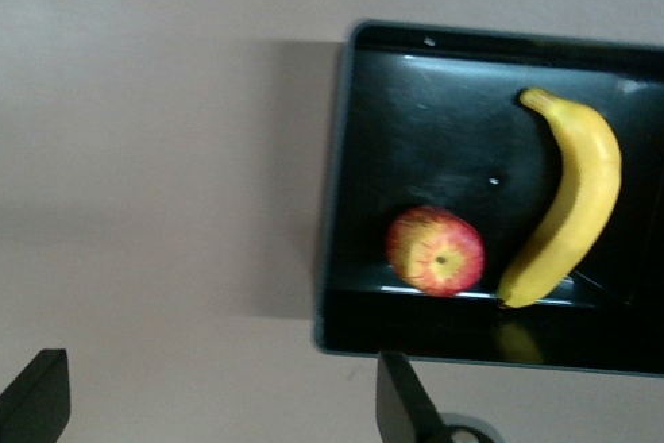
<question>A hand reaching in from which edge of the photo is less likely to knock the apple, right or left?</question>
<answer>left</answer>
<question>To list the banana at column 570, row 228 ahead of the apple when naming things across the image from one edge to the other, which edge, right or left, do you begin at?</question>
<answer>right</answer>
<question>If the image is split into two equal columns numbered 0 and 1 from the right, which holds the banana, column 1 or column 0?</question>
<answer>column 0</answer>
